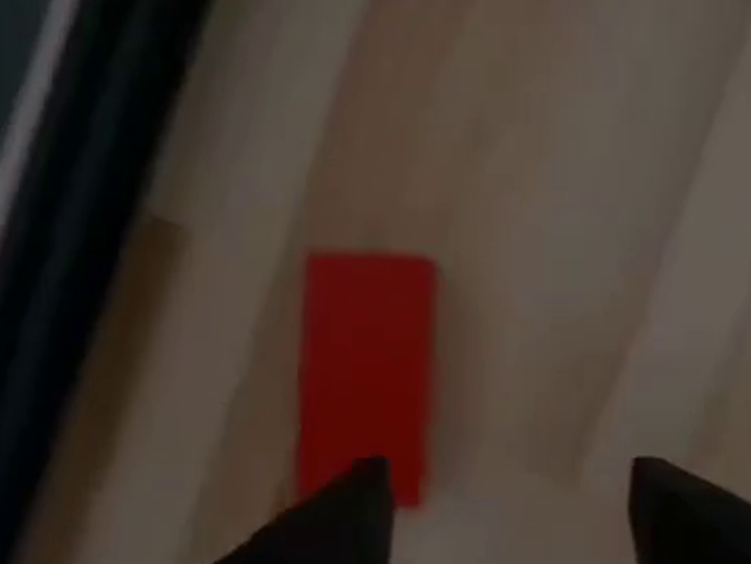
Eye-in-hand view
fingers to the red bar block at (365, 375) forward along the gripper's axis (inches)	2
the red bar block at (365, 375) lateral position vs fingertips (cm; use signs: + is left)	3
